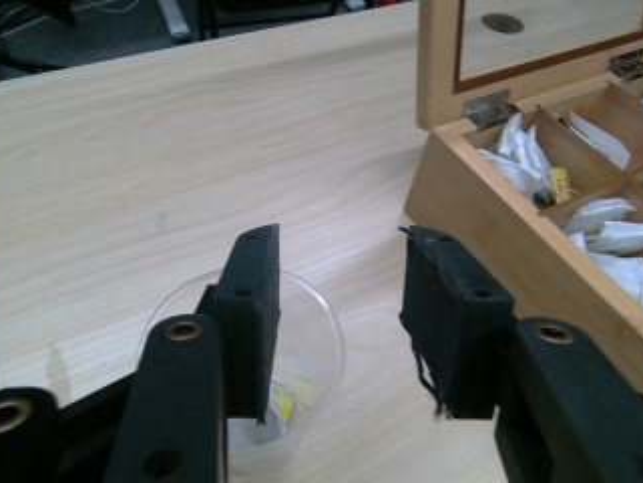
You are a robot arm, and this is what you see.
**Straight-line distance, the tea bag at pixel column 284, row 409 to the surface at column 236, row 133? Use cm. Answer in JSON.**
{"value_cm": 23.0}

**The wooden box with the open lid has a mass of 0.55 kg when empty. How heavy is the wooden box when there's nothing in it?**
The wooden box has a mass of 0.55 kg when empty.

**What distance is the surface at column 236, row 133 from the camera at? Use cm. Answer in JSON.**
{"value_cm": 36.5}

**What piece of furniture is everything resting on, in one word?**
Table

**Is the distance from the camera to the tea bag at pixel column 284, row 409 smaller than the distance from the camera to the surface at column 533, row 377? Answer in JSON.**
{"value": false}

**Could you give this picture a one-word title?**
Gripper

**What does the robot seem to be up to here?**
It seems to be moving small packets between the open box and the clear cup.

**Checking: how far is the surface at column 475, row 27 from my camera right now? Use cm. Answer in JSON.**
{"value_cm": 26.1}

